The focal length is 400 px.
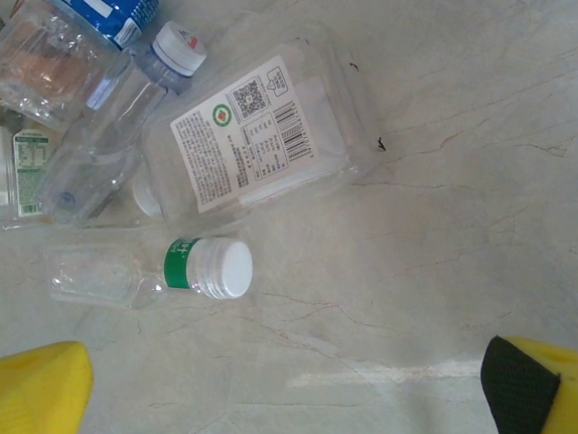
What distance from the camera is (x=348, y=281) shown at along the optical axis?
0.845 feet

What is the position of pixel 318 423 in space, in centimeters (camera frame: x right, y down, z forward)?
(2.1, 14.6, 28.0)

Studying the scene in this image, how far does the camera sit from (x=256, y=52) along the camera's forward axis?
10.50 inches

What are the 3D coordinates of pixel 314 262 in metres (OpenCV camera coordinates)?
(0.017, 0.030, 0.267)

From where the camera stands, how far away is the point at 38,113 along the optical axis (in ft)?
0.85

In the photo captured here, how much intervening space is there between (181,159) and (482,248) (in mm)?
183

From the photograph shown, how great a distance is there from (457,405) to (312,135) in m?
0.18

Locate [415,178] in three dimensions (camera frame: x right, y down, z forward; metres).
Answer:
(0.074, -0.022, 0.232)

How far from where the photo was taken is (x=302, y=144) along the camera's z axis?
20.5cm

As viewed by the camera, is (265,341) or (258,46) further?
(265,341)

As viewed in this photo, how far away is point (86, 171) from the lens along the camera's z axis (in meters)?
0.29

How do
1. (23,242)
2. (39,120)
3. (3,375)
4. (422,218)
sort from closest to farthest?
(3,375) → (422,218) → (39,120) → (23,242)

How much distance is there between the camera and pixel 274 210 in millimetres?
275

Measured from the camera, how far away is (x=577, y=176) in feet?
0.65

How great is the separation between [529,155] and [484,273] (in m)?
0.07

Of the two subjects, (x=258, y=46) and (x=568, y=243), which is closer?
(x=568, y=243)

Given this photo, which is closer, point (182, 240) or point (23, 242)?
point (182, 240)

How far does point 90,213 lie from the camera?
0.32 m

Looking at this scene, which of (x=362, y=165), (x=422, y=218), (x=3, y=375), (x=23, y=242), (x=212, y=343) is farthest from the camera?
(x=23, y=242)

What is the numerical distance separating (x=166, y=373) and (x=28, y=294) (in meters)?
0.20

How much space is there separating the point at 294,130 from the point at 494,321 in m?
0.15

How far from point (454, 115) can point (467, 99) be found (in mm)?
10

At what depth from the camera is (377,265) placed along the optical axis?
248mm
